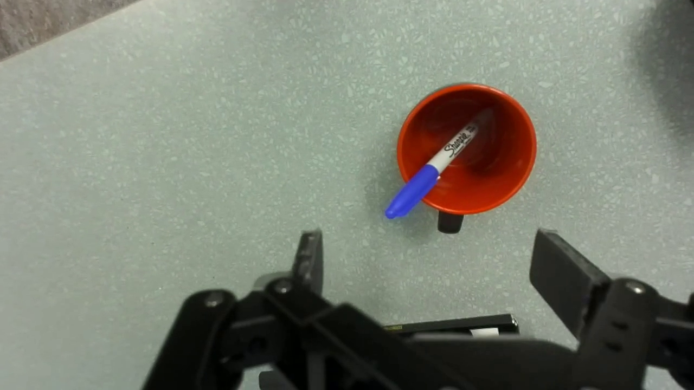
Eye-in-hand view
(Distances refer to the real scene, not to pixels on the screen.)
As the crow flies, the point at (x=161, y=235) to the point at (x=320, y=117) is 23.7 centimeters.
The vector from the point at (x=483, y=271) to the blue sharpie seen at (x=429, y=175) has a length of 15.8 centimeters.
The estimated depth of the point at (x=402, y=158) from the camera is 27.7 centimeters.
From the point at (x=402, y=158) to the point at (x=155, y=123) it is 27.1 centimeters.
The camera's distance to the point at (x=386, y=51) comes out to 33.6 centimeters.
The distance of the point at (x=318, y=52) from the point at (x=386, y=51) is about 6.0 centimeters.
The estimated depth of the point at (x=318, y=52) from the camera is 34.8 centimeters.
